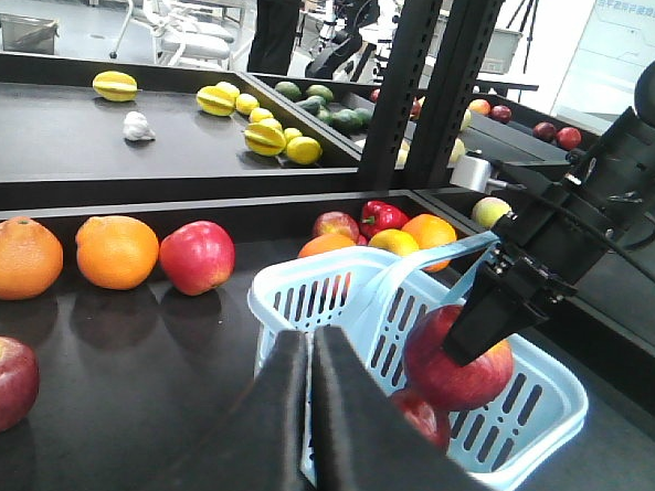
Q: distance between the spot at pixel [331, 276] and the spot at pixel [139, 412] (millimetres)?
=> 231 mm.
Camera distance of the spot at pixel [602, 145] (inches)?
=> 14.9 in.
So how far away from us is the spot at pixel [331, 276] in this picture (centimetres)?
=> 57.4 cm.
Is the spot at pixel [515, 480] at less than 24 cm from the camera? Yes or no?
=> No.
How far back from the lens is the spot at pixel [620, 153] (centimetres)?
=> 36.7 cm.
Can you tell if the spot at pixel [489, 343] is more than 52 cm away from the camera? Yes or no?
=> No.
